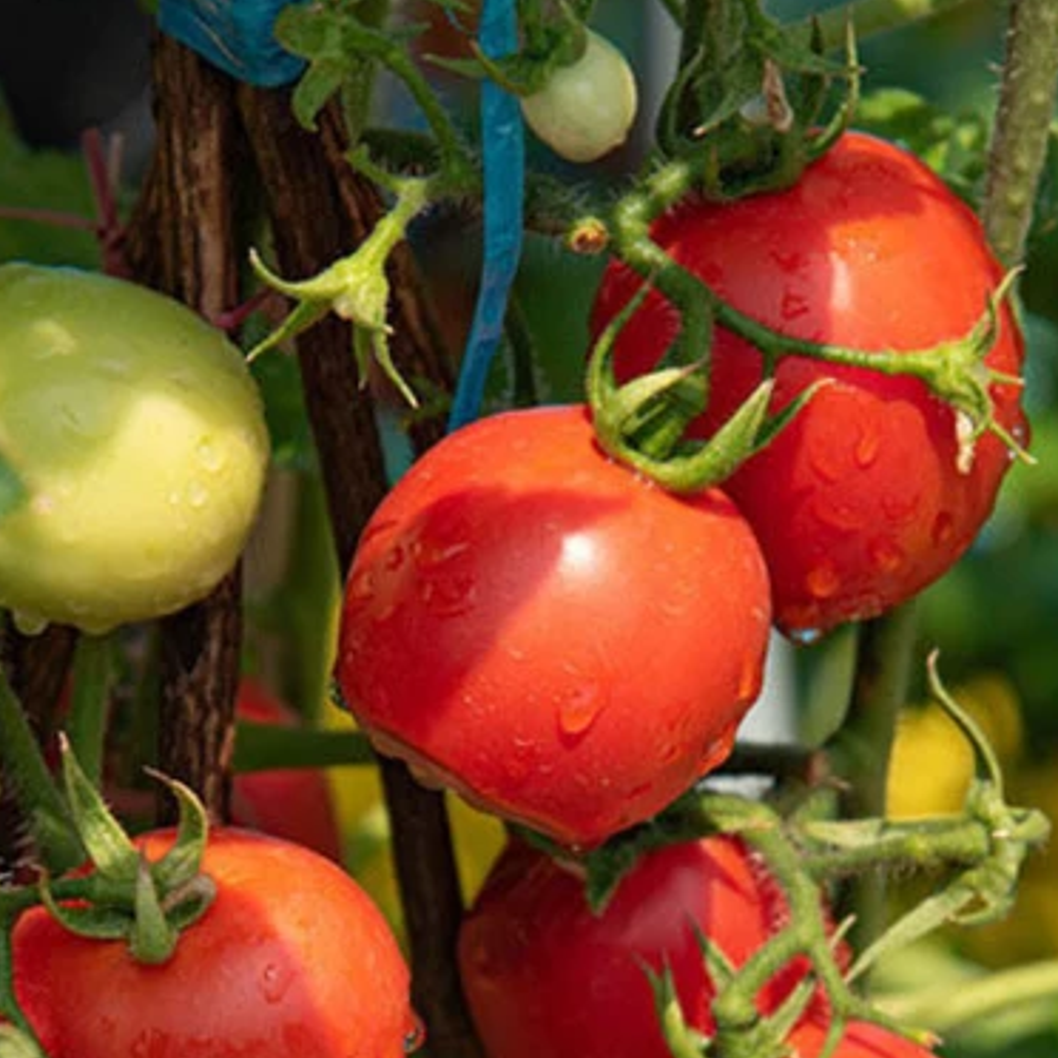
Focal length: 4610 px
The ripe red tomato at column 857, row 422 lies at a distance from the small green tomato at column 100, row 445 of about 101 mm.
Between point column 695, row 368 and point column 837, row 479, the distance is 29 mm.
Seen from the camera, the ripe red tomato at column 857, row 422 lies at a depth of 606 mm.
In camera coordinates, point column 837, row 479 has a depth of 610 mm.
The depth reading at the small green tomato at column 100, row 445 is 578 mm.
